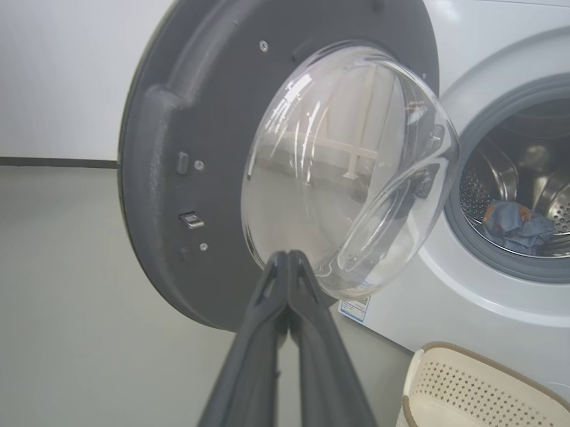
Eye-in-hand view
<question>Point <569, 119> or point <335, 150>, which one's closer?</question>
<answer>Point <335, 150> is the nearer one.</answer>
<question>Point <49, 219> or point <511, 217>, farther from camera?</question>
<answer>Point <49, 219> is deeper.</answer>
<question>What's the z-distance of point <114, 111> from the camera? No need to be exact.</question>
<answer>Roughly 128 centimeters.</answer>
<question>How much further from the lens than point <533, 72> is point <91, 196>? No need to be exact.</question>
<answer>That's about 86 centimeters.</answer>
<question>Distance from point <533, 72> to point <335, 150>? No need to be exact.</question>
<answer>They're about 34 centimeters apart.</answer>
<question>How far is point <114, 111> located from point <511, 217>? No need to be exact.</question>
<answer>148 centimeters or so.</answer>
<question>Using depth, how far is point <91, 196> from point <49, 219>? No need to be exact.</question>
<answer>I get 21 centimeters.</answer>
